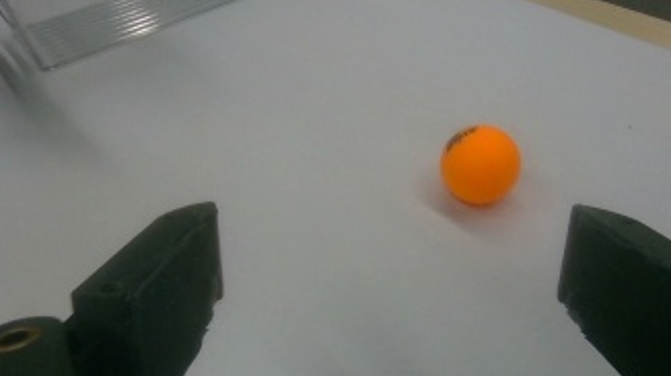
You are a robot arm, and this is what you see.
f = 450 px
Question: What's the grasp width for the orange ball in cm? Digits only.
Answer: 3.8

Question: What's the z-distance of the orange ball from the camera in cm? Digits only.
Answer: 21.8

